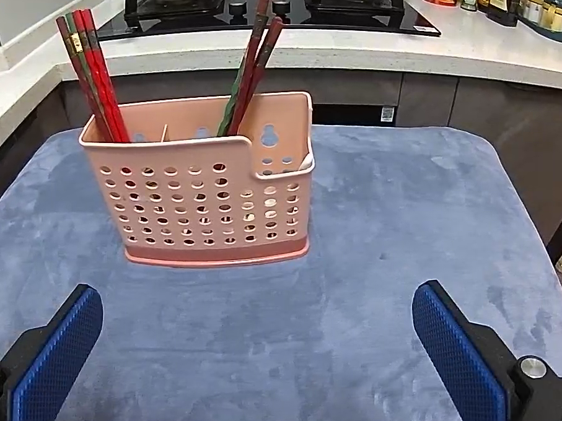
Q: How far is the blue-grey cloth at (246, 417) from where the picture was taken? Answer in m. Round it.
A: 0.25
Q: How far away from the viewer does the pink basket sit? Answer in m. Round it.
A: 0.31
Q: Hey, how wide's the pink basket? Answer in m. Round it.
A: 0.18
